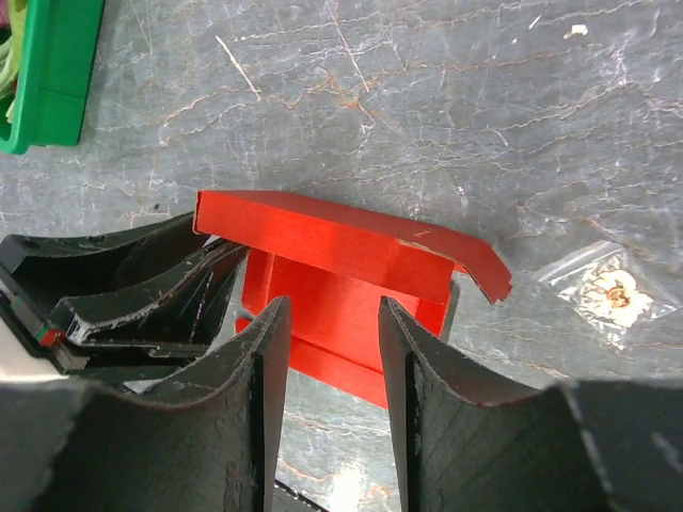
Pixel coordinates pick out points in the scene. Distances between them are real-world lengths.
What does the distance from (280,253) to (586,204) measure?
167mm

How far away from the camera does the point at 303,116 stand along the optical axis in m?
0.30

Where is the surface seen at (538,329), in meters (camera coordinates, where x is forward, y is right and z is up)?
(0.240, 0.115, -0.042)

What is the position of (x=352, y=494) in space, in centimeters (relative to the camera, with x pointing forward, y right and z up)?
(30.4, 1.0, -17.5)

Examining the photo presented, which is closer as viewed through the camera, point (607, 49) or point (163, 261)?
point (607, 49)

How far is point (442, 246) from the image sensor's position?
0.633 ft

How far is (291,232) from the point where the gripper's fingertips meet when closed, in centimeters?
7.4

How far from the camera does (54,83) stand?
0.37 metres

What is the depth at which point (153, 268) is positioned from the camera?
254mm

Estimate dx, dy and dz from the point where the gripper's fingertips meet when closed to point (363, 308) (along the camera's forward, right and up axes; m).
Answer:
(0.138, 0.019, -0.018)

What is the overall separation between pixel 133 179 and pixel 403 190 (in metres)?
0.26

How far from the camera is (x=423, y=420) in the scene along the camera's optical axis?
75mm

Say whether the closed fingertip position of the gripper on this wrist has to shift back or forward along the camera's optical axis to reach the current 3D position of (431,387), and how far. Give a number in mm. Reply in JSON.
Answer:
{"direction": "back", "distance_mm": 76}

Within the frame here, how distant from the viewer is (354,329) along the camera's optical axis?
291mm

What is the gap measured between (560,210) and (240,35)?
0.854 feet

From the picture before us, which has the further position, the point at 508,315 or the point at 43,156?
the point at 43,156

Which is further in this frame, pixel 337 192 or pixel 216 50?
pixel 216 50

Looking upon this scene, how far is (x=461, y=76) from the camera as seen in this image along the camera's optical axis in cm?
24.8

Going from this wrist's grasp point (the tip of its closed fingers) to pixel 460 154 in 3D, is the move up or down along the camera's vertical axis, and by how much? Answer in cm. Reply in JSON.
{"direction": "up", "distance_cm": 8.0}

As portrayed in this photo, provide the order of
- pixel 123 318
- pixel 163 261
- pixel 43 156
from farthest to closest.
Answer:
pixel 43 156 → pixel 163 261 → pixel 123 318

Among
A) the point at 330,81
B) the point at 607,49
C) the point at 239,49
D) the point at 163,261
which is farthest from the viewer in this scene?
the point at 239,49

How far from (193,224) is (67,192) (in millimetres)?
259

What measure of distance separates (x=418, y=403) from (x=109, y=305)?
167 mm

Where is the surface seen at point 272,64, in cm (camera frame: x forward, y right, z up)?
(30.7, -4.9, 14.2)

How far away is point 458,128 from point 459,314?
114 millimetres

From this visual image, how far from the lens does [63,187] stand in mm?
434

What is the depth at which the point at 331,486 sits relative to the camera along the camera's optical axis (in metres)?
0.31
